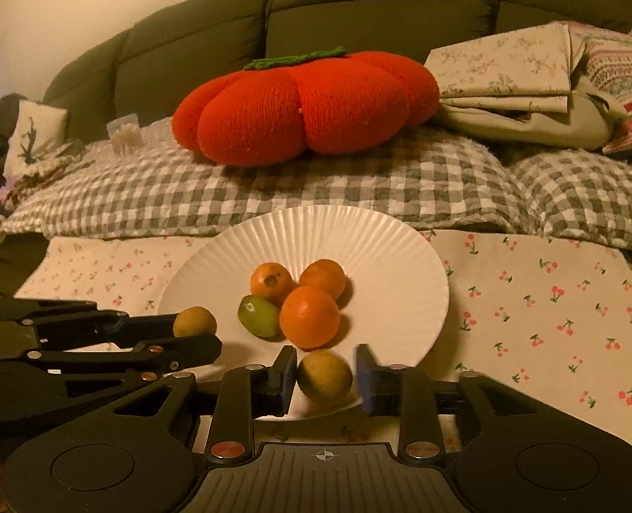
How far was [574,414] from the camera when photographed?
145 mm

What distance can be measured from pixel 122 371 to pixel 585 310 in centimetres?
31.2

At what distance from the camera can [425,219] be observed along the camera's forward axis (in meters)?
0.303

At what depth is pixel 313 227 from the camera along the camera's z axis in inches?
12.09

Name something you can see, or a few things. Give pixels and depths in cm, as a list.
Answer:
- white fluted paper plate (370,241): 27.7 cm

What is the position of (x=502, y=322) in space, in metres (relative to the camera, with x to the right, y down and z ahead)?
(0.141, 0.048, 0.219)

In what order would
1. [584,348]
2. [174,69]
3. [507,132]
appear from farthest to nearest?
[174,69], [507,132], [584,348]

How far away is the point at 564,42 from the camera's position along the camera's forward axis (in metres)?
0.324

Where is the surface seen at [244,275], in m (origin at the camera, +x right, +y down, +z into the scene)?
(-0.062, 0.016, 0.285)

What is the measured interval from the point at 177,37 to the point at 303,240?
3.034 feet

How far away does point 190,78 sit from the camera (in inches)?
31.83

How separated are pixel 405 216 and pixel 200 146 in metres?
0.241

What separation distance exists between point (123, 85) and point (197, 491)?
1.235m

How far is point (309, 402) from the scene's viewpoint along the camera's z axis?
0.150 metres

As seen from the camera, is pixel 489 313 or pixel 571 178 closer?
pixel 489 313

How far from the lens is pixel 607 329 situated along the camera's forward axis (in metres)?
0.179

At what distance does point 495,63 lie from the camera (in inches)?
16.07

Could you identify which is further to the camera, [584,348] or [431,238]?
[431,238]
